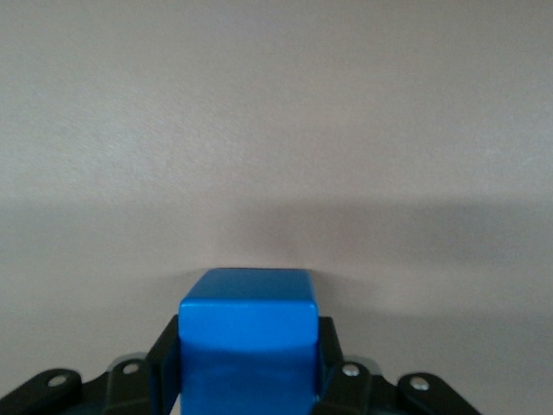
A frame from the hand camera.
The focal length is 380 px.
Find the distance between the block at pixel (248, 334) and the point at (101, 348).
[a] 25.1cm
[b] 10.0cm
[c] 6.4cm
[d] 15.9cm
=> [b] 10.0cm
Find the distance between the point at (259, 175) and the point at (98, 170).
[a] 1.7cm
[b] 8.0cm
[c] 17.2cm
[d] 3.7cm
=> [b] 8.0cm
Find the distance between the point at (268, 267) and the point at (417, 77).
[a] 11.4cm
[b] 23.2cm
[c] 5.6cm
=> [a] 11.4cm
Find the distance between the point at (389, 38) and the point at (265, 179).
[a] 2.0cm
[b] 8.8cm
[c] 4.2cm
=> [b] 8.8cm
